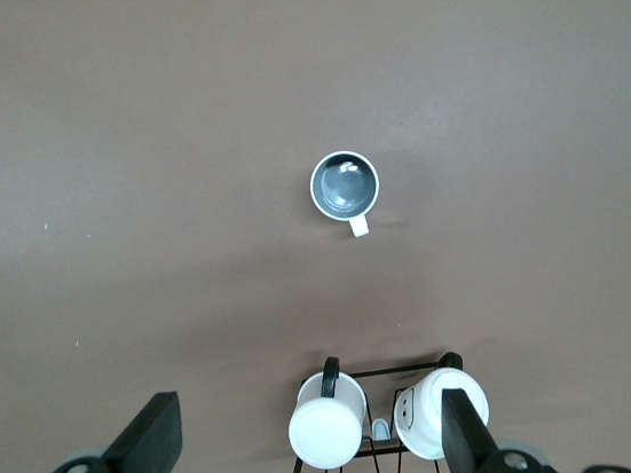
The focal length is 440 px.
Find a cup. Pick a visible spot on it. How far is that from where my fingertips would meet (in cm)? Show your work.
Where the fingertips would meet: at (311, 397), depth ~ 16.4 cm
Cup: at (344, 182), depth ~ 58.5 cm
Ahead = object depth - fingertip depth = 58.5 - 16.4 = 42.1 cm
Right of the fingertips ~ 1.5 cm
Down from the fingertips ~ -13.1 cm
Total distance = sqrt(ahead**2 + right**2 + down**2) = sqrt(42.1**2 + 1.5**2 + (-13.1)**2) = 44.1 cm
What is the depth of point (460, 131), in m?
0.60
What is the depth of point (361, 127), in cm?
60.7
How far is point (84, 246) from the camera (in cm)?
65.3
